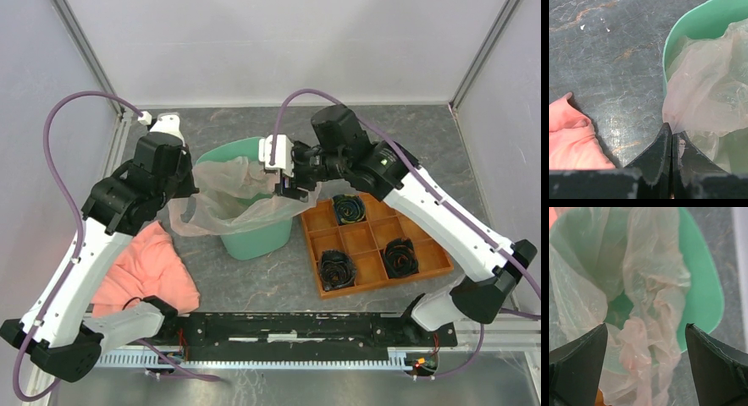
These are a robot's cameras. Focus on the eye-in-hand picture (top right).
Seen from the camera, pixel (553, 127) lies at a depth of 16.9 in.
The distance between the lens and pixel (588, 99) is 17.3 in.
Looking through the camera, pixel (667, 34) is about 17.5 in away.
Pixel (658, 86) appears at a camera distance of 17.3 in.
From where the picture was taken, pixel (705, 43) is about 7.2 in away.
